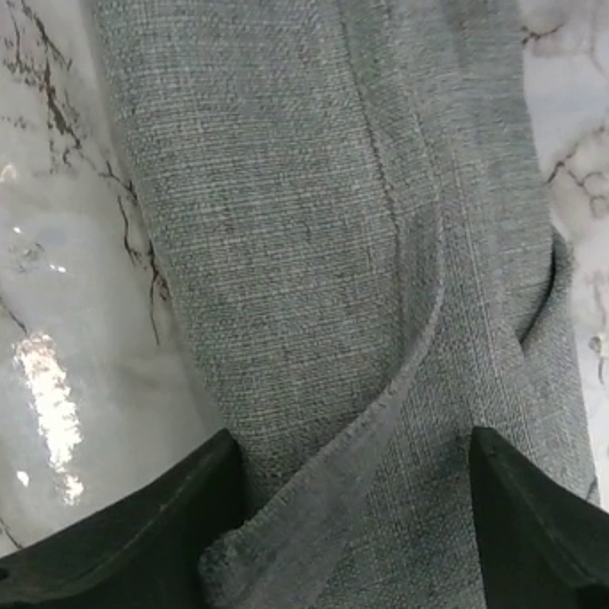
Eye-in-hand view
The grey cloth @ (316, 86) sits seven centimetres from the gripper's fingertips.
